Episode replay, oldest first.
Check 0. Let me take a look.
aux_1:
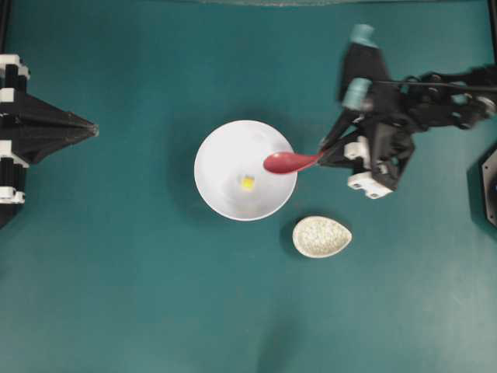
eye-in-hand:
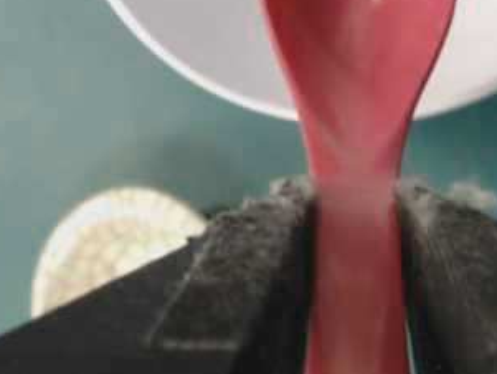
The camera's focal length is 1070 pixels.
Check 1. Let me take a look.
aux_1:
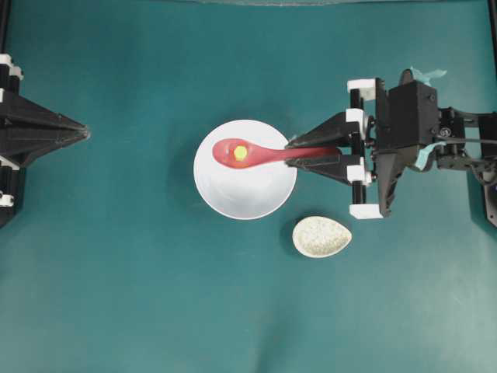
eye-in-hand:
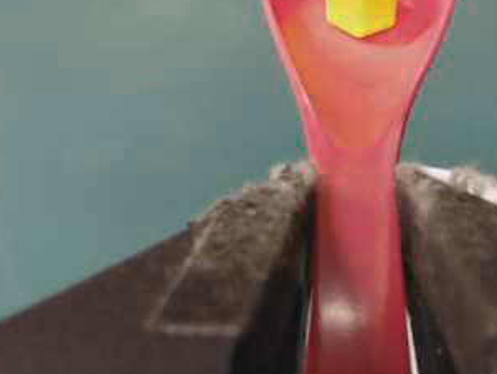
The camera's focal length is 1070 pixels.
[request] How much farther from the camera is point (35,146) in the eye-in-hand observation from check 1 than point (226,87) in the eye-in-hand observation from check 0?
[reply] 211 mm
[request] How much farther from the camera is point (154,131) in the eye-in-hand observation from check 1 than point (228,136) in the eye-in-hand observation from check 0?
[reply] 140 mm
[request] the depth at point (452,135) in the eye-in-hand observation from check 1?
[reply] About 462 mm
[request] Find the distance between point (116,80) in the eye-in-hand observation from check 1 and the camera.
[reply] About 494 mm
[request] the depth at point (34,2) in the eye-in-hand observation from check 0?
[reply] About 364 mm
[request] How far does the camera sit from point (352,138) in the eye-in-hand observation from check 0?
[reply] About 169 mm
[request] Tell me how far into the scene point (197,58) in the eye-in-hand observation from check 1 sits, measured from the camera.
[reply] About 500 mm
